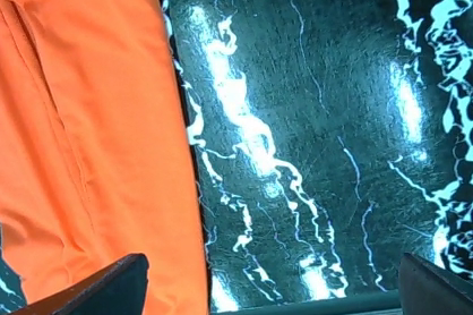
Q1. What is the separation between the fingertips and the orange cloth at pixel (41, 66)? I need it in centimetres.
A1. Approximately 25.8 centimeters

